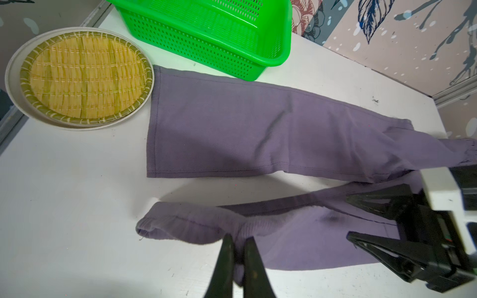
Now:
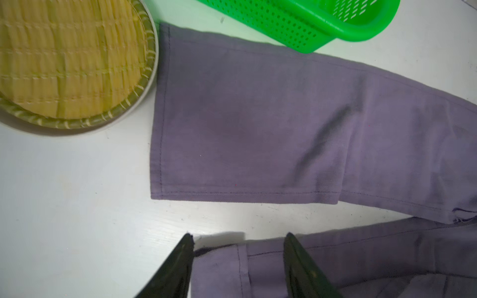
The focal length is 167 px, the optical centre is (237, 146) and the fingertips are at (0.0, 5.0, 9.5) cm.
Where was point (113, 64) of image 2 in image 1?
[122, 87]
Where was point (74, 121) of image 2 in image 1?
[93, 119]
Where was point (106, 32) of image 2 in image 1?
[118, 69]
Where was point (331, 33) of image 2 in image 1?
[260, 64]
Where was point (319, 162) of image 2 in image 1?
[270, 144]
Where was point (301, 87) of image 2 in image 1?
[250, 100]
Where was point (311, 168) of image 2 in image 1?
[265, 149]
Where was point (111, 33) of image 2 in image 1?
[121, 70]
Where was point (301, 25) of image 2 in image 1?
[242, 62]
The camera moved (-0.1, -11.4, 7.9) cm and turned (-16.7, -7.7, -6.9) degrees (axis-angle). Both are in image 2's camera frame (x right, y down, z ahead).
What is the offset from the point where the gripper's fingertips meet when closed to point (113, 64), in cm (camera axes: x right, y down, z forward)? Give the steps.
In image 1: (122, 87)
Lens distortion: small
Corrected for the turn = (122, 87) rotated by (16.7, 7.7, 6.9) degrees = (148, 18)
Disparity in y = 18 − 64 = -46 px
Pixels from centre = 18 − 146 = -128 px
Depth = (focal length × move down − pixels from centre × move ahead) ÷ disparity = (167 × (-11.4) − (-128) × 7.9) ÷ (-46) = (-1903.8 − (-1011.2)) ÷ (-46) = -892.6 ÷ (-46) = 19.4 cm
Right of the camera ≈ -14.5 cm
Down from the camera ≈ -8.8 cm
Offset = (right, down, depth) − fingertips = (-14.5, -8.8, 19.4) − (0.0, 5.0, 9.5) = (-14.5, -13.8, 9.9) cm
Between the fingers? no
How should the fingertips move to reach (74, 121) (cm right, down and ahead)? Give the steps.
In image 1: (93, 119)
Lens distortion: small
Corrected for the turn = (93, 119) rotated by (16.7, 7.7, 6.9) degrees = (123, 54)
Disparity in y = 54 − 121 = -67 px
Pixels from centre = 54 − 146 = -92 px
Depth = (focal length × move down − pixels from centre × move ahead) ÷ disparity = (167 × (-11.4) − (-92) × 7.9) ÷ (-67) = (-1903.8 − (-726.8)) ÷ (-67) = -1177 ÷ (-67) = 17.6 cm
Right of the camera ≈ -17.2 cm
Down from the camera ≈ -2.4 cm
Offset = (right, down, depth) − fingertips = (-17.2, -2.4, 17.6) − (0.0, 5.0, 9.5) = (-17.2, -7.4, 8.1) cm
Between the fingers? no
